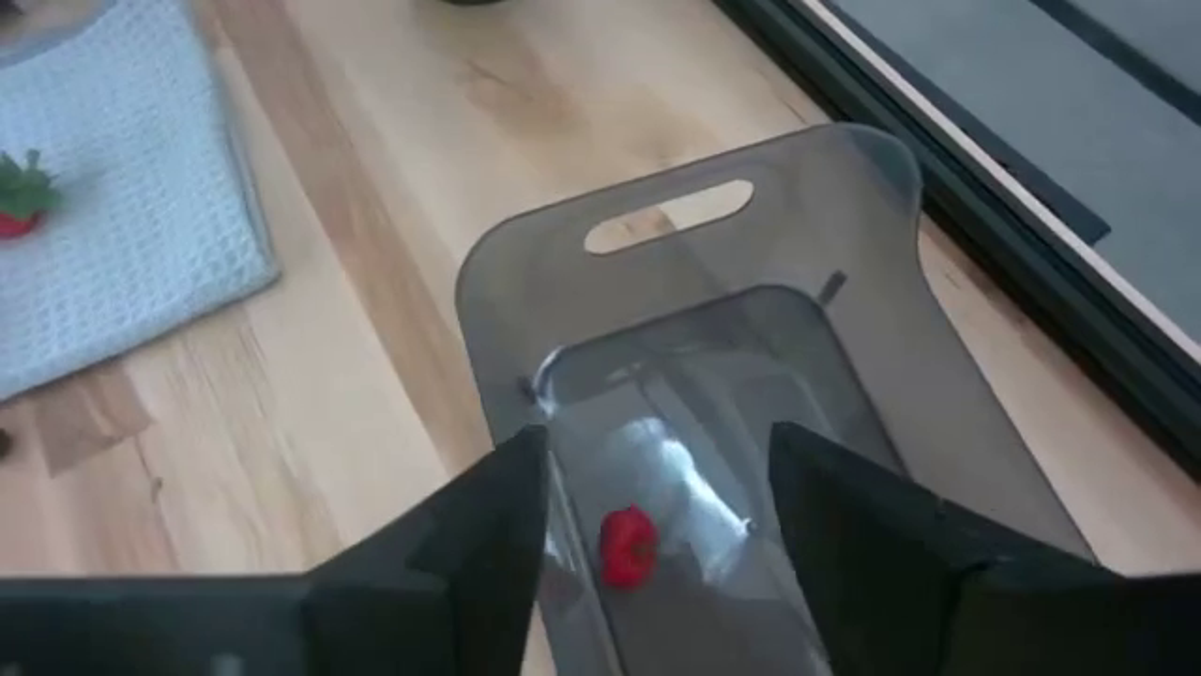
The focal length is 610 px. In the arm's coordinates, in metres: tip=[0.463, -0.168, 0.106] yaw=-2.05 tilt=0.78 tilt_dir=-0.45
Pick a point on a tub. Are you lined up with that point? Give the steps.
Tub: pixel (789, 357)
Spot straight below the gripper: (638, 524)
Gap right in the image ≈ 0.060 m
Gap up in the image ≈ 0.064 m
Image right, in the arm's axes = (cos(yaw), sin(yaw)) = (cos(-2.05), sin(-2.05)) = (-0.461, -0.887)
Image up, in the arm's axes = (-sin(yaw), cos(yaw)) = (0.887, -0.461)
Move = gap right × image right + gap up × image up = 0.060 × (-0.461, -0.887) + 0.064 × (0.887, -0.461) = (0.029, -0.083) m
Goal = tip + move = (0.463, -0.168) + (0.029, -0.083) = (0.492, -0.251) m
Length of the move = √(0.029² + (-0.083)²) = 0.088 m
Lined up (within 0.02 m)? 0.088 ≥ 0.02, so no
